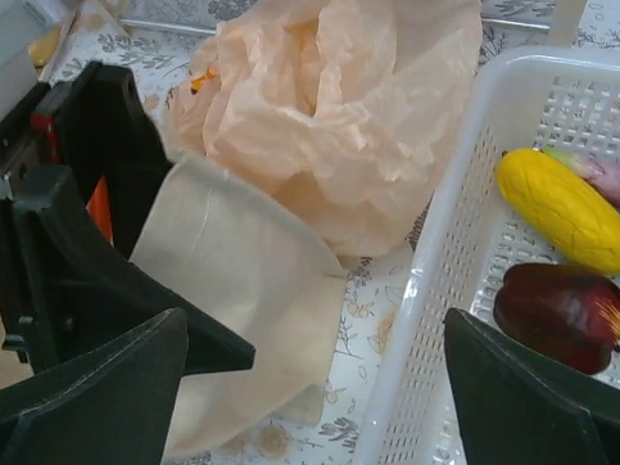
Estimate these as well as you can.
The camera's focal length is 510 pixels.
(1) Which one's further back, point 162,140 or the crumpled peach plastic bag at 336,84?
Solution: The crumpled peach plastic bag at 336,84 is further away.
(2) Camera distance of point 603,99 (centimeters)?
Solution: That's 34.1 cm.
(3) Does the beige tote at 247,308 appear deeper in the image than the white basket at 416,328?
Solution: No
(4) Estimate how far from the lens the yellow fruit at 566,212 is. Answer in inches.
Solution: That's 13.9 in.
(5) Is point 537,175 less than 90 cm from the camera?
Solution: Yes
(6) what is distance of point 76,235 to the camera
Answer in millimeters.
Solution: Estimated at 171 mm.
